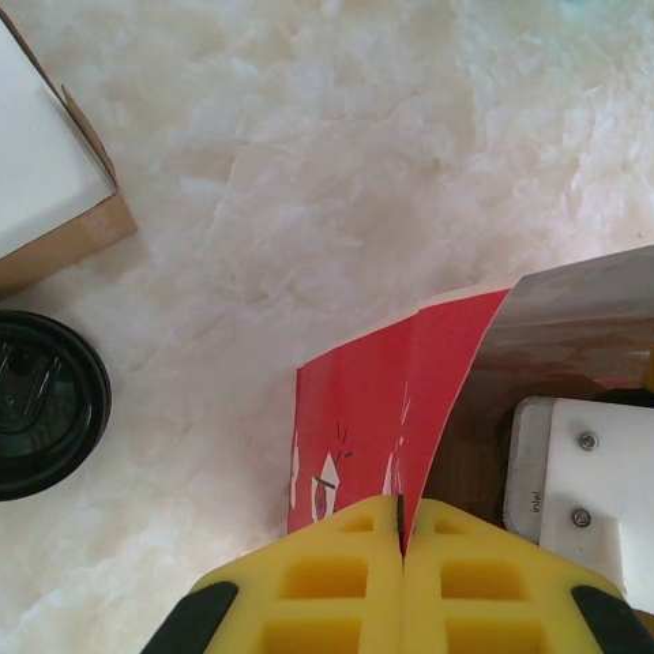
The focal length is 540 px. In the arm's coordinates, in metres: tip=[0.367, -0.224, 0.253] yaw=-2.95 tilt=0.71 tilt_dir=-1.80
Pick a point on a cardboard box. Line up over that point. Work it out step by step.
Cardboard box: pixel (29, 179)
Spot straight below the gripper: (269, 459)
Offset right in the image ≈ -0.126 m
Offset up in the image ≈ 0.134 m
Image right, in the arm's axes = (cos(yaw), sin(yaw)) = (cos(-2.95), sin(-2.95)) = (-0.982, -0.190)
Image up, in the arm's axes = (-sin(yaw), cos(yaw)) = (0.190, -0.982)
Move = offset right · image right + offset up · image up = -0.126 · (-0.982, -0.190) + 0.134 · (0.190, -0.982) = (0.149, -0.108) m
Goal = tip + move = (0.367, -0.224) + (0.149, -0.108) = (0.516, -0.332) m
Length of the move = √(0.149² + (-0.108)²) = 0.184 m
Lined up before moving (within 0.02 m)? 0.184 ≥ 0.02, so no
